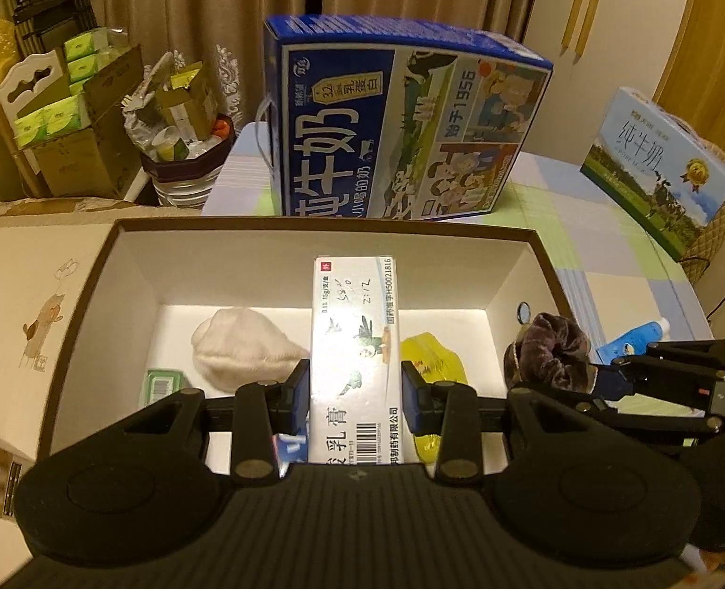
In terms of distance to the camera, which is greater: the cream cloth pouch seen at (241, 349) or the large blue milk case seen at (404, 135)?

The large blue milk case.

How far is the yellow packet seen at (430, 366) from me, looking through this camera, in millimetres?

290 millimetres.

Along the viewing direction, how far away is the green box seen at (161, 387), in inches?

8.5 inches.

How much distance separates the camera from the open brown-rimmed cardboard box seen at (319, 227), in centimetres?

24.9 centimetres.

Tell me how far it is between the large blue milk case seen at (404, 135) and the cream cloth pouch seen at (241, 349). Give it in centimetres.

23.7 centimetres.

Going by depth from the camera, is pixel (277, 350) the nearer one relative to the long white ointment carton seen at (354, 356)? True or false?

False.

